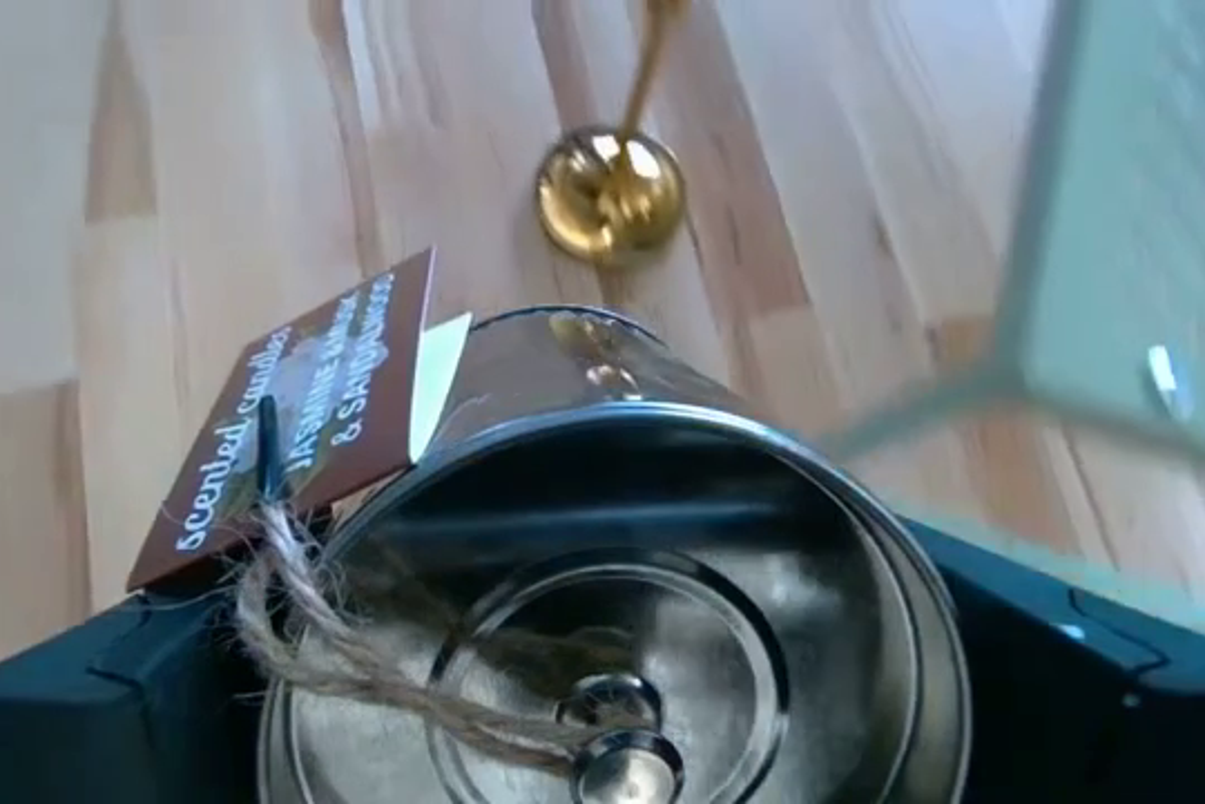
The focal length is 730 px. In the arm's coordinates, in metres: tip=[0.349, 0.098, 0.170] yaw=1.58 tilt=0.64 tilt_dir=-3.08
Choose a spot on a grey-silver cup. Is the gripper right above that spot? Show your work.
Grey-silver cup: at (603, 514)
Spot straight below the gripper: (596, 525)
Gap right in the image: about -0.001 m
Gap up in the image: about -0.003 m
Image right, in the arm's axes = (cos(yaw), sin(yaw)) = (cos(1.58), sin(1.58)) = (-0.009, 1.000)
Image up, in the arm's axes = (-sin(yaw), cos(yaw)) = (-1.000, -0.009)
Move = gap right * image right + gap up * image up = -0.001 * (-0.009, 1.000) + (-0.003) * (-1.000, -0.009) = (0.003, -0.001) m
Goal = tip + move = (0.349, 0.098) + (0.003, -0.001) = (0.352, 0.097) m
Distance to move = sqrt(0.003^2 + (-0.001)^2) = 0.003 m
Lined up (within 0.02 m)? 0.003 < 0.02, so yes
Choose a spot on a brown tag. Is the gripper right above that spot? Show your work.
Brown tag: at (302, 414)
Spot straight below the gripper: (596, 525)
Gap right in the image: about -0.035 m
Gap up in the image: about 0.009 m
Image right, in the arm's axes = (cos(yaw), sin(yaw)) = (cos(1.58), sin(1.58)) = (-0.009, 1.000)
Image up, in the arm's axes = (-sin(yaw), cos(yaw)) = (-1.000, -0.009)
Move = gap right * image right + gap up * image up = -0.035 * (-0.009, 1.000) + 0.009 * (-1.000, -0.009) = (-0.009, -0.035) m
Goal = tip + move = (0.349, 0.098) + (-0.009, -0.035) = (0.340, 0.063) m
Distance to move = sqrt((-0.009)^2 + (-0.035)^2) = 0.036 m
Lined up (within 0.02 m)? 0.036 >= 0.02, so no
